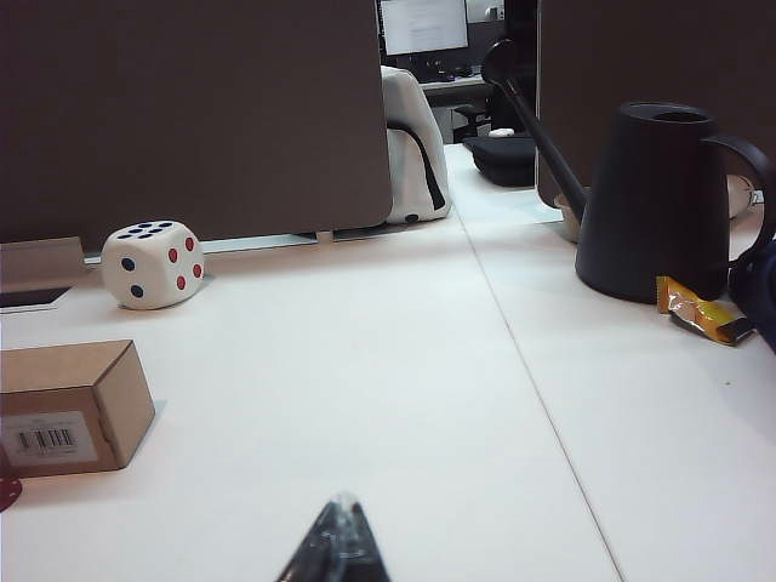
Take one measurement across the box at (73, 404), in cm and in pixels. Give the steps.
Real size: about 9.1 cm
Opposite edges: (68, 344), (79, 471)
Size in pixels = sqrt((79 - 68)^2 + (471 - 344)^2) = 127 px
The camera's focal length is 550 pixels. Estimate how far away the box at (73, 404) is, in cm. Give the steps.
Depth = focal length * real size / size in pixels = 550 * 9.1 / 127 = 39.4 cm
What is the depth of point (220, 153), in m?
0.723
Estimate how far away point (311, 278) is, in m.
0.673
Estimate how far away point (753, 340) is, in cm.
46.3
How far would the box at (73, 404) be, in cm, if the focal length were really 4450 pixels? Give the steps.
Depth = focal length * real size / size in pixels = 4450 * 9.1 / 127 = 318.9 cm
